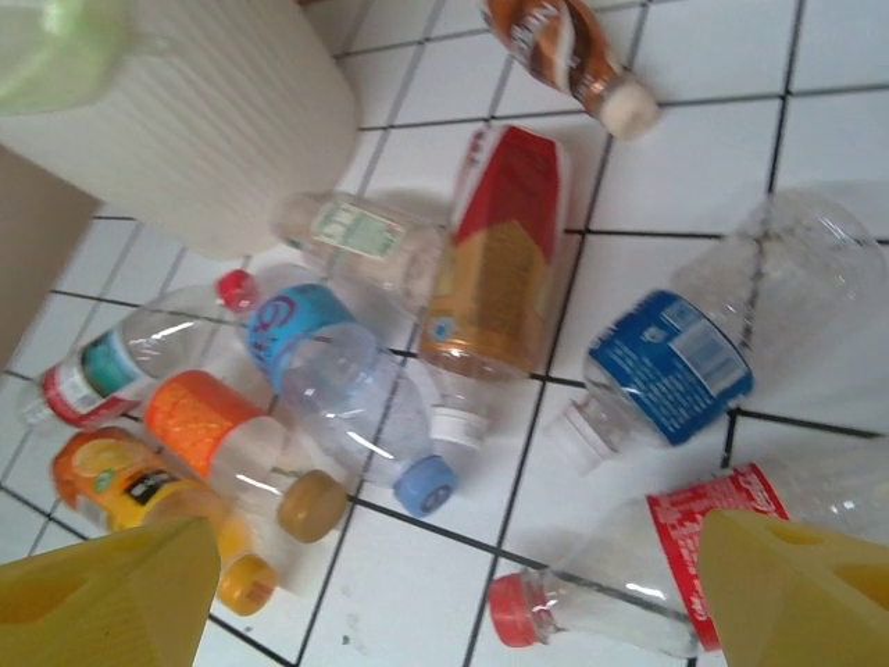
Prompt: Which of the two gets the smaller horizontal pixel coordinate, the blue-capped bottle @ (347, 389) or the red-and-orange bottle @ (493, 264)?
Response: the blue-capped bottle

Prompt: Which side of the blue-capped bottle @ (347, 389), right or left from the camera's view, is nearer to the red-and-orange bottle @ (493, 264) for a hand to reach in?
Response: right

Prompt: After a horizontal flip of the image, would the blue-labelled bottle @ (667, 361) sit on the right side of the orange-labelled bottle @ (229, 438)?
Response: no

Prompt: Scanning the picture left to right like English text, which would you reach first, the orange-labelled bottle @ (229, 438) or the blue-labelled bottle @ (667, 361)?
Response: the orange-labelled bottle

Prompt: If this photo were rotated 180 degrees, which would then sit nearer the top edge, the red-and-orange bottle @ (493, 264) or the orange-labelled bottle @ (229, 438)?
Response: the orange-labelled bottle

